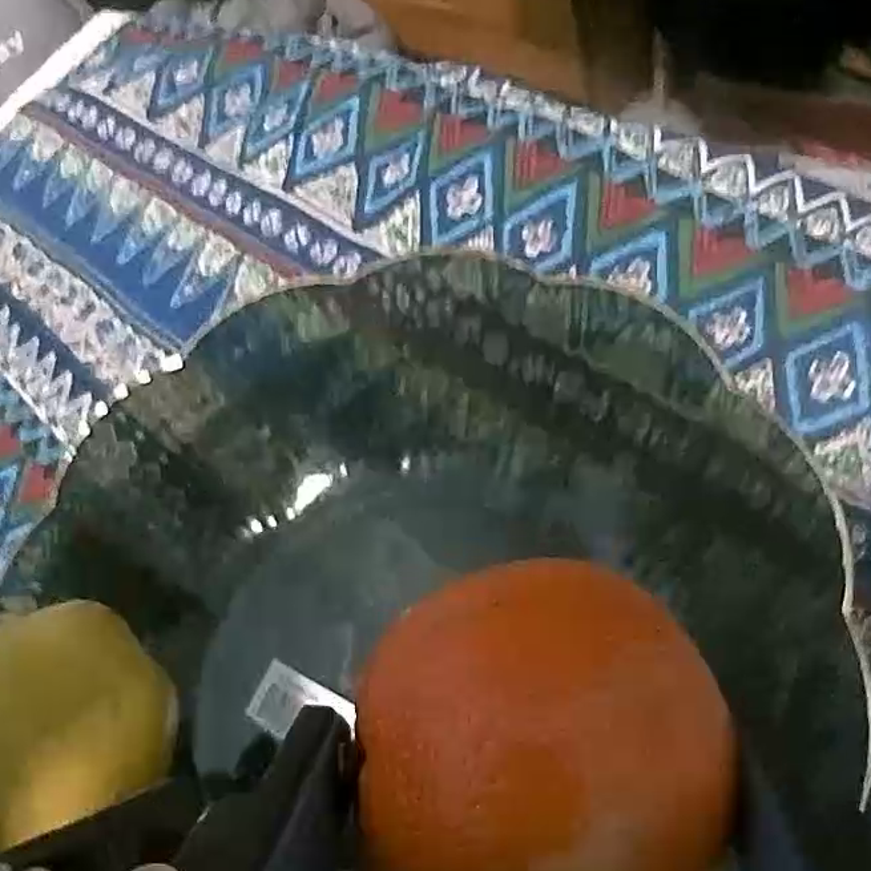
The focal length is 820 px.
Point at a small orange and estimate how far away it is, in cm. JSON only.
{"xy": [551, 754], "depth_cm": 9.5}
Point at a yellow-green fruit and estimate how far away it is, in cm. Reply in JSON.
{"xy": [48, 718], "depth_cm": 14.2}
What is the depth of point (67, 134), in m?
0.329
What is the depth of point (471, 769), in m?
0.096
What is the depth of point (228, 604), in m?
0.251
